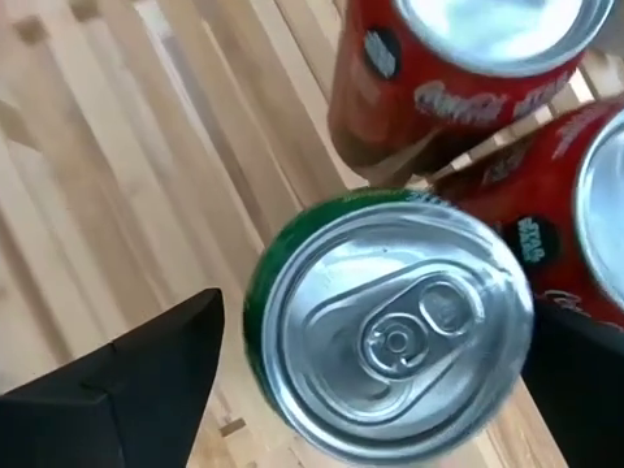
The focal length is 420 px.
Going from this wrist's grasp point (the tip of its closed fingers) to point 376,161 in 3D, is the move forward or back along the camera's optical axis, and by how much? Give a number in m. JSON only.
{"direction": "forward", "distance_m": 0.062}

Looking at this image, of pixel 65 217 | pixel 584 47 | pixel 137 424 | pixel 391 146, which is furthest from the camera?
pixel 65 217

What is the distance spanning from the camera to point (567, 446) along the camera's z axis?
81 mm

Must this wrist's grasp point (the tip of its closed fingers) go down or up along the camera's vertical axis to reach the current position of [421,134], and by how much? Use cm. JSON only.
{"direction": "up", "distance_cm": 4.7}

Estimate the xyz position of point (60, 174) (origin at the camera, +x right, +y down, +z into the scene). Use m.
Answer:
(-0.120, -0.028, 0.207)

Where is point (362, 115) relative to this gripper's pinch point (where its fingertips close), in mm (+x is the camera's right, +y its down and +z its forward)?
(0, -57, 28)

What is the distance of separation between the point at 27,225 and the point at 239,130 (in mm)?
109

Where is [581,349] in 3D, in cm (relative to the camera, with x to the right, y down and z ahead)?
(5.1, 2.2, 7.6)

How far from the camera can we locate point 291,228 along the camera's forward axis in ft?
0.307

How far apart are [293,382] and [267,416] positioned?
137mm

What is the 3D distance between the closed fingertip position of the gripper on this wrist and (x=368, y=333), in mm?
25

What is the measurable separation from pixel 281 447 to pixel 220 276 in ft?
0.293

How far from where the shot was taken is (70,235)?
205 mm

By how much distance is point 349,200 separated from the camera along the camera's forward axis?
0.090 m

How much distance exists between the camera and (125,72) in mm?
213

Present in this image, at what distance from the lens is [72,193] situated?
0.678ft

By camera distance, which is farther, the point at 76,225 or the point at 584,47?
the point at 76,225

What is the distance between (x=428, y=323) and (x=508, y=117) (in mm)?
59

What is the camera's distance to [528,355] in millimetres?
92

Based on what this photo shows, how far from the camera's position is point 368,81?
115 mm

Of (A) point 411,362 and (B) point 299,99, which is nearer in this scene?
(A) point 411,362

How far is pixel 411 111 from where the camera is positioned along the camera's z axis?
109 millimetres

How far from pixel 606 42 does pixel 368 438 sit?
0.240 m

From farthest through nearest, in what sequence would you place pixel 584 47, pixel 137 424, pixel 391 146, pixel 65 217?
pixel 65 217 > pixel 391 146 > pixel 584 47 > pixel 137 424

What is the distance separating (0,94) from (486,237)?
0.233 metres

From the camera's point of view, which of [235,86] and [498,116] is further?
[235,86]

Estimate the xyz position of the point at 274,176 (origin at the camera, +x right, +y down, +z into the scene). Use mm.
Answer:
(-18, -29, 213)
